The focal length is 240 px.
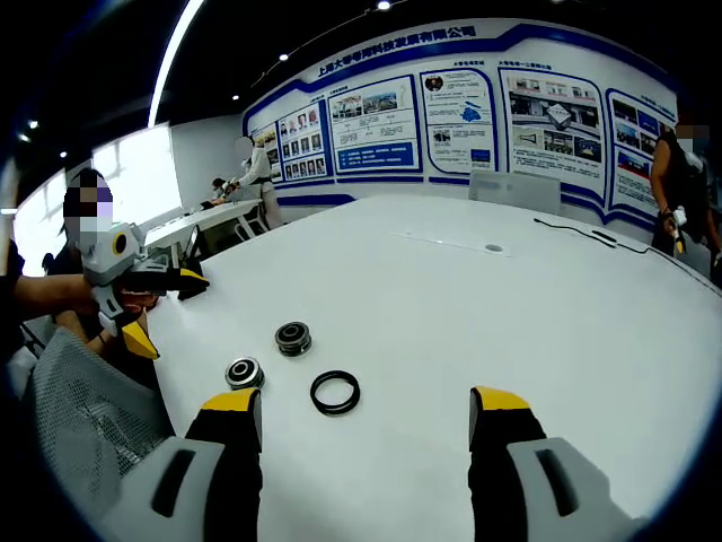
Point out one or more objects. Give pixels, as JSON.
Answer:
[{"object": "loose black rubber ring", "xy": [335, 391]}]

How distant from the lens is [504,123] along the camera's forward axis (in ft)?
4.68

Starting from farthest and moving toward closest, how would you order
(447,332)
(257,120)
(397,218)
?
(257,120) > (397,218) > (447,332)

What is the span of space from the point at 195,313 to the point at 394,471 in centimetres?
39.2

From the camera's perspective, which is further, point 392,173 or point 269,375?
point 392,173

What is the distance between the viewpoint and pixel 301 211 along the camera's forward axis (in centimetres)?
347.0

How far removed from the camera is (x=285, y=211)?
367.5 centimetres

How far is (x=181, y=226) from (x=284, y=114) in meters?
2.31

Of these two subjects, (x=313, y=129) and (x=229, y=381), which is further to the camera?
(x=313, y=129)

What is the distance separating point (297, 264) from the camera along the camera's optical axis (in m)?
0.48

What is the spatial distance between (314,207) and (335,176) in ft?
2.17

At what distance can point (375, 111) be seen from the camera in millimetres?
2043

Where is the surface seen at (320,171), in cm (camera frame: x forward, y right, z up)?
(286.1, -58.4, 142.0)

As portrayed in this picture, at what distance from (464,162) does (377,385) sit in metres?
2.19

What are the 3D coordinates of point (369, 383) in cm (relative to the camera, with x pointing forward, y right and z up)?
(21.1, 0.4, -9.8)

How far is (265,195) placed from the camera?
208.0cm

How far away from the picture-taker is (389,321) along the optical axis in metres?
0.29

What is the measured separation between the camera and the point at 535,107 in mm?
1175
